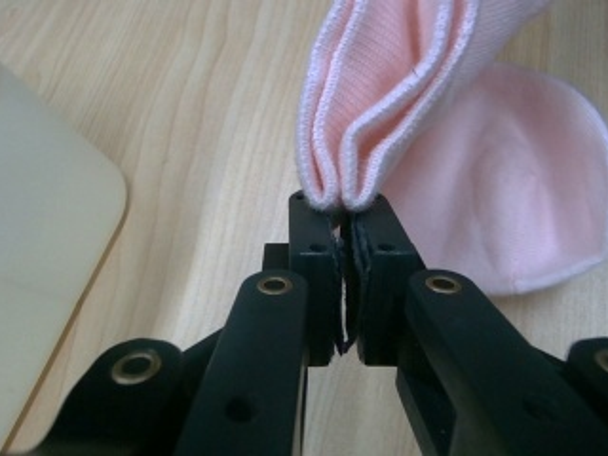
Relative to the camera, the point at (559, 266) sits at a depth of 11.9 centimeters.
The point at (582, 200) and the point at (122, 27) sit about 25.2 centimeters from each other.
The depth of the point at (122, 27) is 24.3 centimeters.
